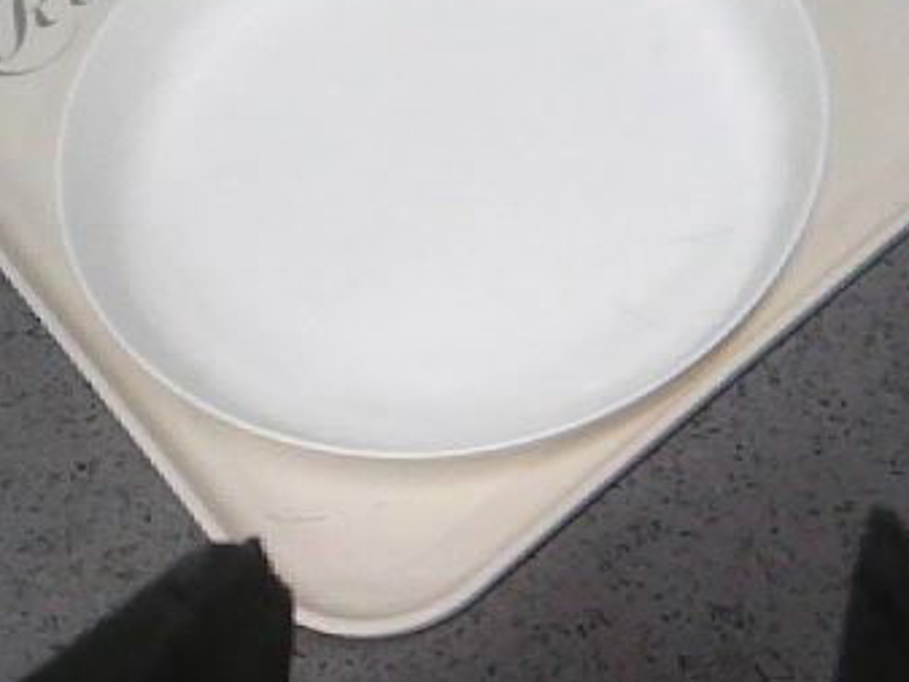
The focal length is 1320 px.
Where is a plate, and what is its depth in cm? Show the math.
Location: (443, 146)
Opposite edges: (60, 146), (824, 146)
Span in the image = 824 - 60 = 764 px
Actual span ≈ 18.3 cm
Depth = focal length × actual span / span in the image = 1320 × 18.3 / 764 = 31.6 cm
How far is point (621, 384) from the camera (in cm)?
29.2
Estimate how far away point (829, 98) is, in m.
0.313
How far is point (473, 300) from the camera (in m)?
0.310
